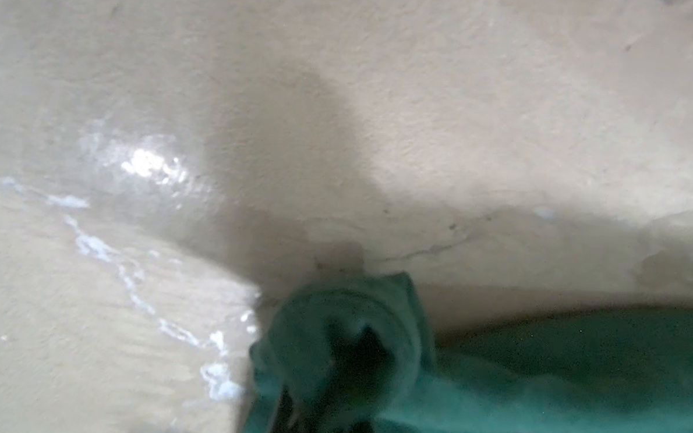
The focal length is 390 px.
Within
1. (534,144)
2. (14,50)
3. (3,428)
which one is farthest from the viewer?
(3,428)

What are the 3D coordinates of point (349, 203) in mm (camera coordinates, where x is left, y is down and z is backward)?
(0, -3, -97)

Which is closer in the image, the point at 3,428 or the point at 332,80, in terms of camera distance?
the point at 332,80

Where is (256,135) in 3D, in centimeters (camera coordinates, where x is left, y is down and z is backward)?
(2.0, -1.7, -8.5)

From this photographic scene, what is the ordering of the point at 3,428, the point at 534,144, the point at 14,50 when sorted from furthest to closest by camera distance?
the point at 3,428 > the point at 534,144 > the point at 14,50

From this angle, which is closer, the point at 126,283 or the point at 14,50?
the point at 14,50

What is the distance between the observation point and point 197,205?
9.1 centimetres

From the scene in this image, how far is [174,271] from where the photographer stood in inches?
3.91

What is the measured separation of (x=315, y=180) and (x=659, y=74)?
8.3 cm

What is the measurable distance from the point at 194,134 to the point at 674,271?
0.14 metres

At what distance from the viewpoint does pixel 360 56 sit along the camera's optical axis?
0.260 ft

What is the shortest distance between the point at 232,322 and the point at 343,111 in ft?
0.21

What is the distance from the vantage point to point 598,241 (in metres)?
0.12

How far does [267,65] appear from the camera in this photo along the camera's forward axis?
0.254ft

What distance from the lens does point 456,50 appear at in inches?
3.23

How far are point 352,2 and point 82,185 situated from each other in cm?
7.1

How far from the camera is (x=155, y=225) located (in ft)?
0.30

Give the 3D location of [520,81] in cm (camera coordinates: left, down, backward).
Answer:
(-3.9, -2.9, -8.8)

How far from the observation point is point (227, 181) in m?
0.09

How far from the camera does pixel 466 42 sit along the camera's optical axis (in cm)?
8.2

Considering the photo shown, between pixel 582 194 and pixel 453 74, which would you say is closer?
pixel 453 74

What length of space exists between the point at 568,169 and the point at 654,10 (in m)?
0.04
